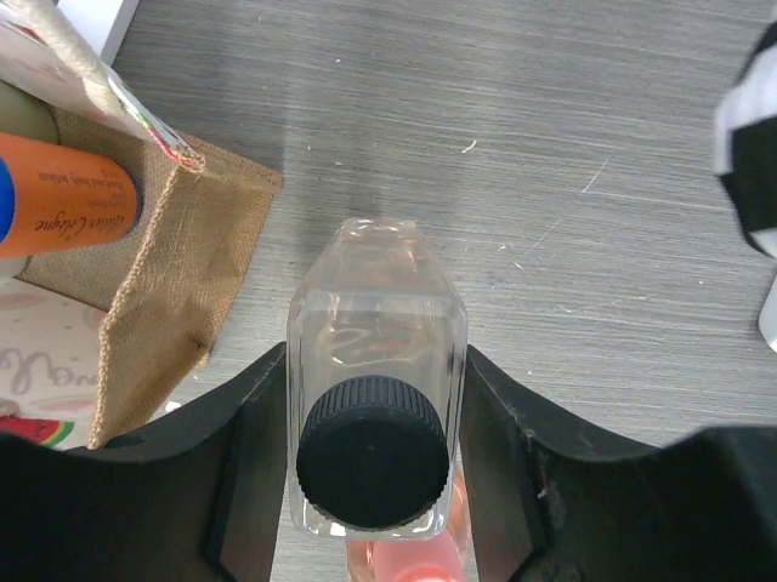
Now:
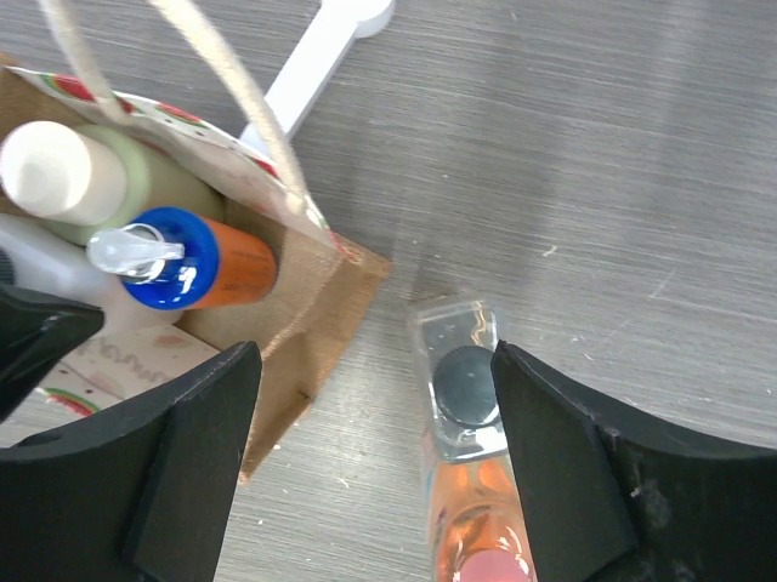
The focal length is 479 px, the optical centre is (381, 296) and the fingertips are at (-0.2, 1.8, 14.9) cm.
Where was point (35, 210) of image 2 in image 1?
out of view
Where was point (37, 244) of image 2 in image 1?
out of view
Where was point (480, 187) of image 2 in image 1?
[381, 72]
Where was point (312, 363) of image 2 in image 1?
[202, 307]
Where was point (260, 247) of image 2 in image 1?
[105, 169]
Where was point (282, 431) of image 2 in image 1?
[167, 392]
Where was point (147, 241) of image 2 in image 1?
out of view
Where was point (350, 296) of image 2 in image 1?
[236, 222]
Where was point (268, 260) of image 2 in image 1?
[122, 184]
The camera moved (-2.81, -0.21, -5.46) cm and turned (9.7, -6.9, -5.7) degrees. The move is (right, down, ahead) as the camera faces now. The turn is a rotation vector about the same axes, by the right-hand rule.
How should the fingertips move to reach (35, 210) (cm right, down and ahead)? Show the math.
Match in image 1: out of view, so can't triangulate
Depth: about 23.4 cm
Right of the camera: about -17.2 cm
Down from the camera: about -4.3 cm
Offset = (right, down, depth) - fingertips = (-17.2, -4.3, 23.4) - (-0.2, 1.8, 14.9) = (-17.0, -6.1, 8.5) cm
Would the fingertips close on that exact spot? no
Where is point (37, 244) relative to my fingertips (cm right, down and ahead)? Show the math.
Match in image 1: out of view, so can't triangulate
Depth: about 23.7 cm
Right of the camera: about -17.3 cm
Down from the camera: about -2.6 cm
Offset = (right, down, depth) - fingertips = (-17.3, -2.6, 23.7) - (-0.2, 1.8, 14.9) = (-17.1, -4.4, 8.8) cm
Would the fingertips close on that exact spot? no
